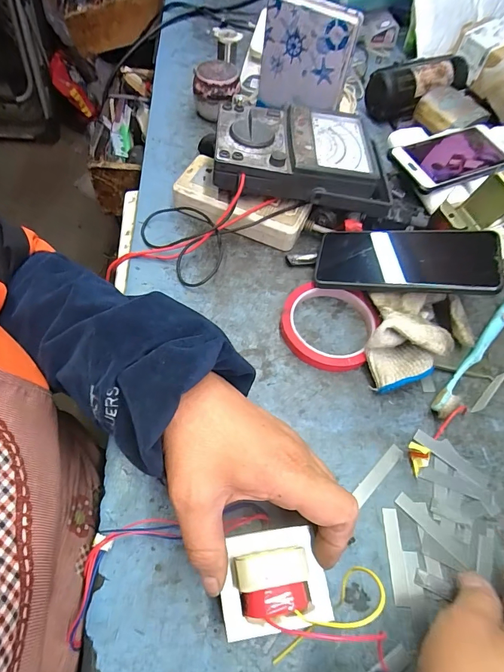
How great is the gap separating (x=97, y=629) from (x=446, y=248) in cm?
43.3

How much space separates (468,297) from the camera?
42.2cm

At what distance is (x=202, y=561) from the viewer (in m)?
0.212

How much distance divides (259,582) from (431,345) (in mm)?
237

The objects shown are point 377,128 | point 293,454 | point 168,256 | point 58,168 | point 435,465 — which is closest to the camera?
point 293,454

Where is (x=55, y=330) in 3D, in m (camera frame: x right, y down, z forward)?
(-0.148, -0.004, 0.276)

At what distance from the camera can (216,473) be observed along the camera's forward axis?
0.710 feet

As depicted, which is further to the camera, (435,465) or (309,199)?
(309,199)

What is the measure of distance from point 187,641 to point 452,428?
0.895 ft

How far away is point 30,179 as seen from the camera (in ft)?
5.940

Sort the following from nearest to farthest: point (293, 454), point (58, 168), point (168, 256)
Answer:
1. point (293, 454)
2. point (168, 256)
3. point (58, 168)

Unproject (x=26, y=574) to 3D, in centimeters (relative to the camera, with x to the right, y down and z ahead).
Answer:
(-11.3, 12.0, 17.2)

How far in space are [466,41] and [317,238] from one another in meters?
0.425

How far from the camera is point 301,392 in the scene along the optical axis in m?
0.345

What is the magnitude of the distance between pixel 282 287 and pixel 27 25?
1867 mm

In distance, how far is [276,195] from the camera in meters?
0.413

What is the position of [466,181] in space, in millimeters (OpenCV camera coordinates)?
(255, -182, 485)

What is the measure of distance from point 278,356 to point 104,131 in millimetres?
567

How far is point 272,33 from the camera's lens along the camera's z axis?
44.0cm

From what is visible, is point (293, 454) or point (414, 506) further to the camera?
point (414, 506)

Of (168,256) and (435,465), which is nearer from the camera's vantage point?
(435,465)

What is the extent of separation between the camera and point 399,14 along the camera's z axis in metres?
0.715

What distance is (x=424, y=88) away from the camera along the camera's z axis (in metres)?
0.570
